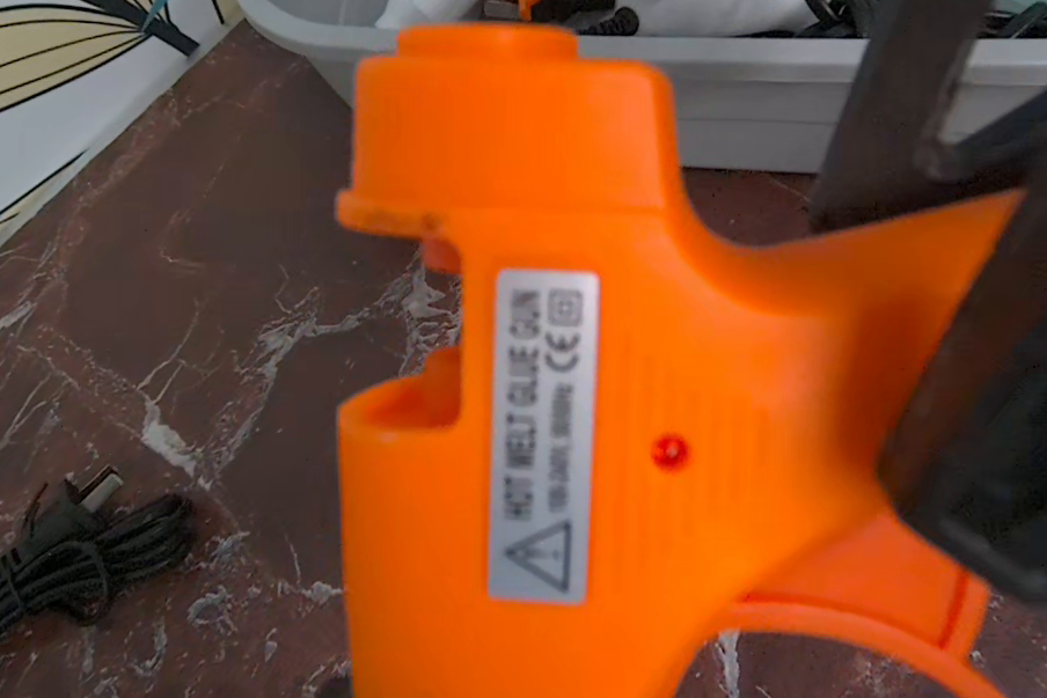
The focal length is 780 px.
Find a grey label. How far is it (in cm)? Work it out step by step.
Location: (549, 302)
Endpoints: (535, 601), (548, 270)
Size in the image = √((548 − 535)² + (601 − 270)²) = 331 px
Real size ≈ 2.8 cm
Distance from the camera = focal length × real size ÷ size in the image = 780 × 2.8 ÷ 331 = 6.6 cm
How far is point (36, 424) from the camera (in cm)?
34.9
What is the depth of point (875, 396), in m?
0.07
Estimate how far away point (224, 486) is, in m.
0.32
